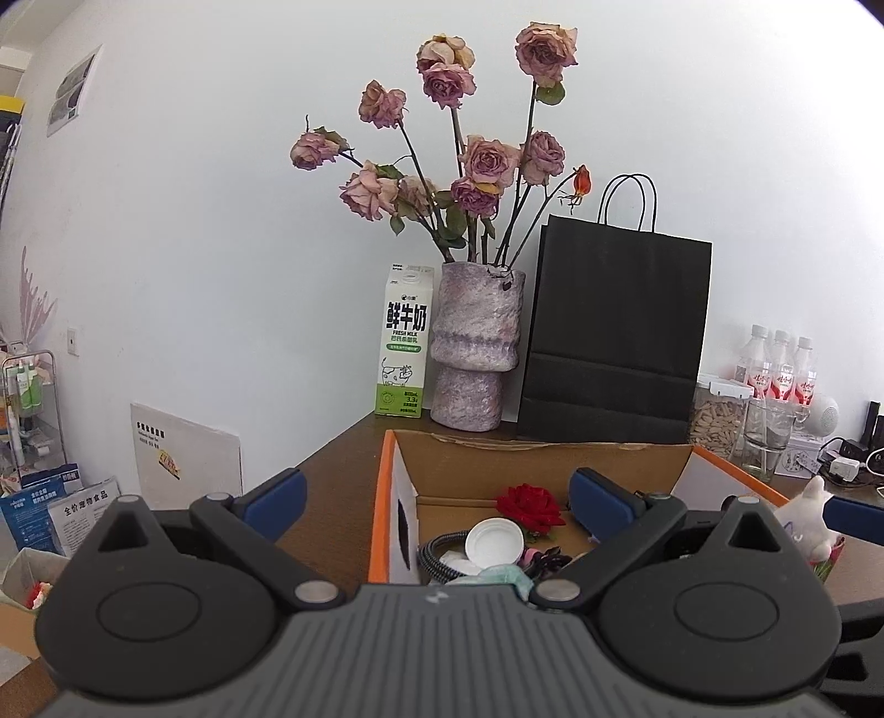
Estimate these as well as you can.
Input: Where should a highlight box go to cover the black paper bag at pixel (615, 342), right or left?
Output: right
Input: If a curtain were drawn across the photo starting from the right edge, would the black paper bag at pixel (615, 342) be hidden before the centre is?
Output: yes
